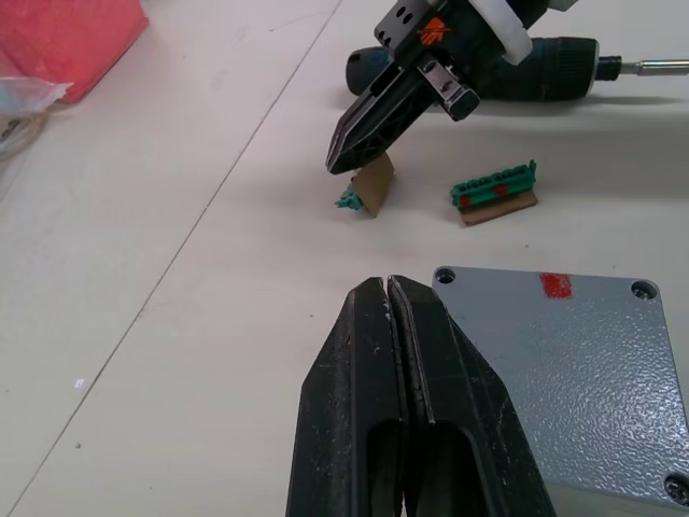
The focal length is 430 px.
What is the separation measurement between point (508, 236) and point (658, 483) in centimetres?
14.8

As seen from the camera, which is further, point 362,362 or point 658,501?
point 658,501

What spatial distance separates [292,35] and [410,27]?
279mm

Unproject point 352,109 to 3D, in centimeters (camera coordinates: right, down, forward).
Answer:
(0.5, -8.6, 24.4)

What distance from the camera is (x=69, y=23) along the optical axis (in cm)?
41.6

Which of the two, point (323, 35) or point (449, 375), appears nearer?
point (449, 375)

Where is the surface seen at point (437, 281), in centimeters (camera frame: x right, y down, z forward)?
(3.4, 0.9, 15.4)

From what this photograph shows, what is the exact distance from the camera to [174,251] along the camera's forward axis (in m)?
0.290

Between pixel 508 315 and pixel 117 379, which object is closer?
pixel 508 315

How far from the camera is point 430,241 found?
24.7 centimetres

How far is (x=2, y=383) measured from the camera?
259 mm

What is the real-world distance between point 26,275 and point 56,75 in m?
0.226

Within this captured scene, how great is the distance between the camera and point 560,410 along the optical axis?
12.4cm

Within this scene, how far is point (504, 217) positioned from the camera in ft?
0.807

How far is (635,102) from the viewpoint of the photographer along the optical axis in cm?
27.6

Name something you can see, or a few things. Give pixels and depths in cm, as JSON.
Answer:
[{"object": "small brown scrap", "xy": [371, 187], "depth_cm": 26.0}, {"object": "lid", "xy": [560, 367], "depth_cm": 13.2}]

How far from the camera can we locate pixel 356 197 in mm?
253

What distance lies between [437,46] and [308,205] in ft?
0.408
